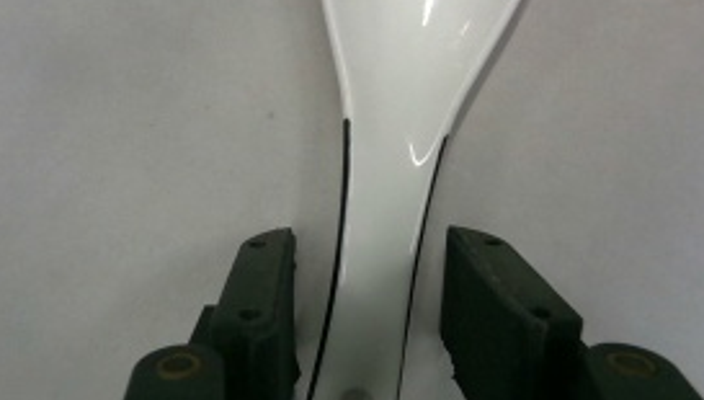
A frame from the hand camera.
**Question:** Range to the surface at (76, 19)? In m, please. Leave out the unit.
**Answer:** 0.11

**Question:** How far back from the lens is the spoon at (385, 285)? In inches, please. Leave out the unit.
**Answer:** 4

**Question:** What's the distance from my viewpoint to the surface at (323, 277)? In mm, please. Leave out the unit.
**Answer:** 111

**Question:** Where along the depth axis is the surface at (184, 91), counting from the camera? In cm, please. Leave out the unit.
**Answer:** 11

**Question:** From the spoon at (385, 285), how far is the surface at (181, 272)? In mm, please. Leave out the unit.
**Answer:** 40

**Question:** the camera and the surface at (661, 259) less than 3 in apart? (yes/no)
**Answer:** No.

